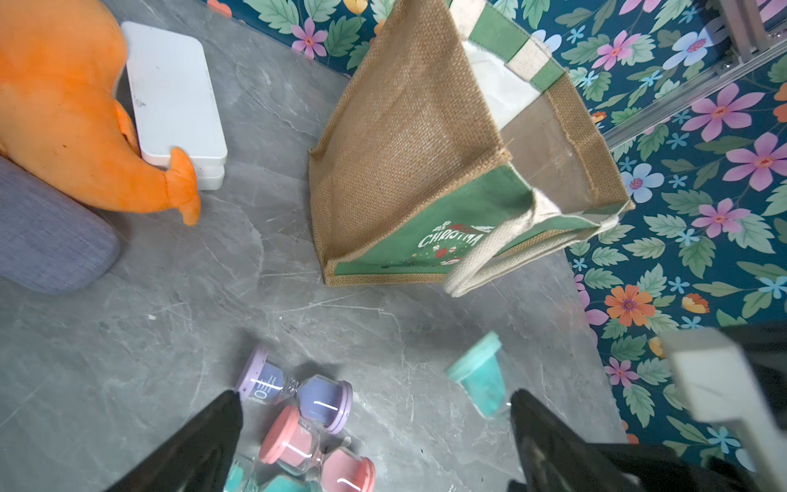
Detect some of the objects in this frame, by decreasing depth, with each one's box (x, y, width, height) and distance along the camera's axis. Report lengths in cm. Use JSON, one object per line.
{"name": "white rectangular box", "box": [121, 21, 106, 169], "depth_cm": 25.3}
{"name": "pink hourglass", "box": [259, 406, 116, 86], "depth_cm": 22.8}

